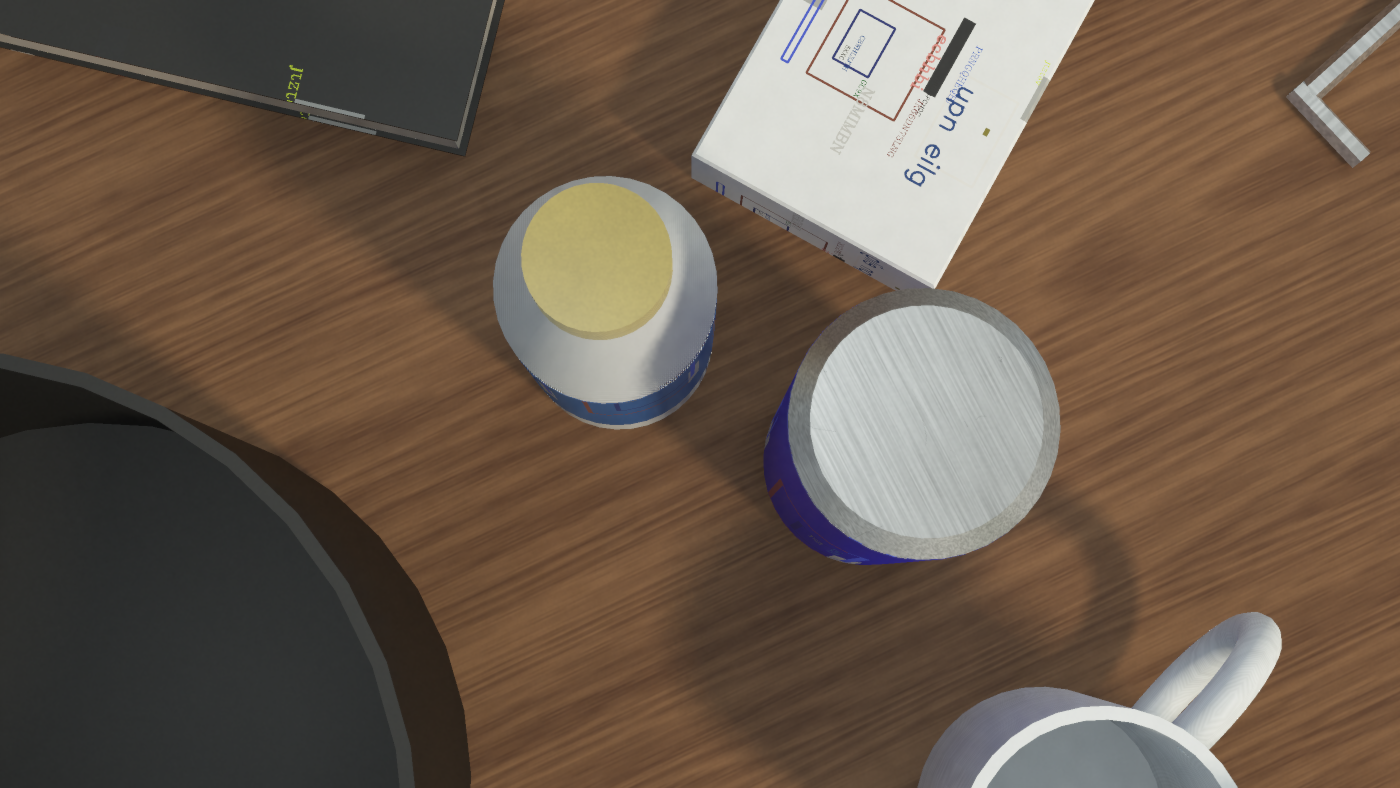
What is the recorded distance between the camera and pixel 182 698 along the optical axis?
19.29 inches

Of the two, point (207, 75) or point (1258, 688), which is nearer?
point (1258, 688)

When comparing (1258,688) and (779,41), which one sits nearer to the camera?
(1258,688)

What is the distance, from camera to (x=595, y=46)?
51.1 centimetres

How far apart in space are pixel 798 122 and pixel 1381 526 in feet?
0.609

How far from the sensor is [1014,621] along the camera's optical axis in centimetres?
49.7

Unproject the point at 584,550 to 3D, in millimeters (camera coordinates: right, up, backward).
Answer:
(-30, -41, -498)

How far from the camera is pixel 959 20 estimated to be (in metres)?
0.483

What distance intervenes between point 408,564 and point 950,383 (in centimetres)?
18.5

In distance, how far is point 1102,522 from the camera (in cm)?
49.9

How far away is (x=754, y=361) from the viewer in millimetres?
503

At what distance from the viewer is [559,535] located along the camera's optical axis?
498mm

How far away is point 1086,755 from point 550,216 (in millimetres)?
212

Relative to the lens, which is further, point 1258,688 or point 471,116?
point 471,116

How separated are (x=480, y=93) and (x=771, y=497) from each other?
0.133 metres

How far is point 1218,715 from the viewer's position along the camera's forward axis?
42.8 cm

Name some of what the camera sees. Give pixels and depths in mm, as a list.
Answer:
- mug [1113, 741]: 490 mm

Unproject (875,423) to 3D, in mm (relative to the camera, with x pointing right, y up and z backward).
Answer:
(34, -6, -367)
